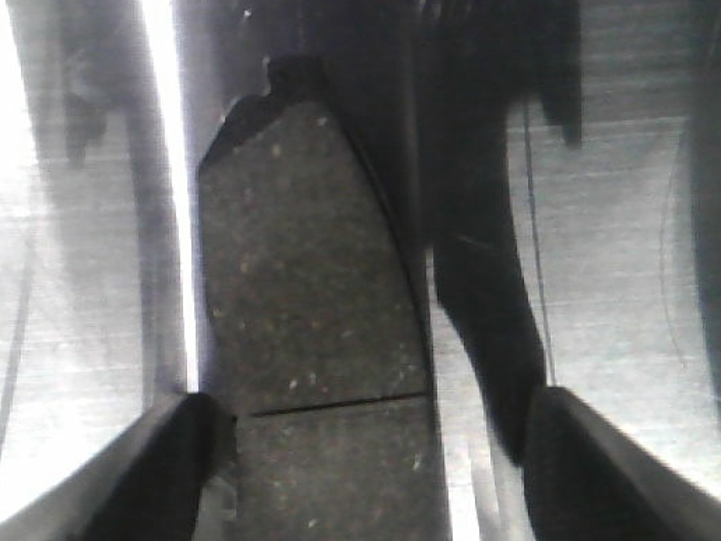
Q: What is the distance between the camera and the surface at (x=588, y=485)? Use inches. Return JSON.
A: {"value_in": 3.7}
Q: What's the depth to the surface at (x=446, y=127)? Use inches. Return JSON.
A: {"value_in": 4.6}
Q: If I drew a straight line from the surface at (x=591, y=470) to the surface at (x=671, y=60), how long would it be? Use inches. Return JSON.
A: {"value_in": 2.7}
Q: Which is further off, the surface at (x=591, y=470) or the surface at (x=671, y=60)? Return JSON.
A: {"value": "surface at (x=671, y=60)"}
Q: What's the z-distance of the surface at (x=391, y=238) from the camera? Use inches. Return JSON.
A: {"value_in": 4.3}
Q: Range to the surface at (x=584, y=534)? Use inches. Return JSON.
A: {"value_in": 3.8}
